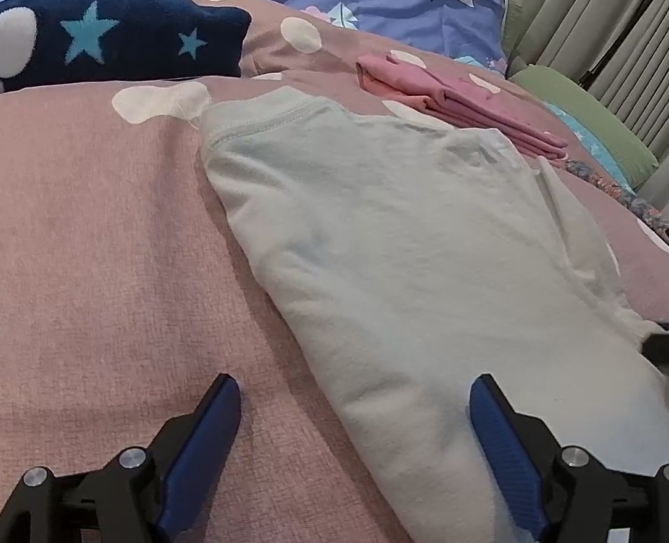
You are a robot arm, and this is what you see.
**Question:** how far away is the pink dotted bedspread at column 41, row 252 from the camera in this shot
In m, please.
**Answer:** 0.114 m

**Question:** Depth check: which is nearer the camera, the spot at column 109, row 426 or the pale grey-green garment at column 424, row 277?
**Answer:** The spot at column 109, row 426

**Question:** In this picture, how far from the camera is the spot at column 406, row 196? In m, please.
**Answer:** 0.173 m

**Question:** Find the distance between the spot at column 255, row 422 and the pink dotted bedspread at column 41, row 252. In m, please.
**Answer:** 0.103 m

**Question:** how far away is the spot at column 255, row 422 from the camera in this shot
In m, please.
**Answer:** 0.105 m

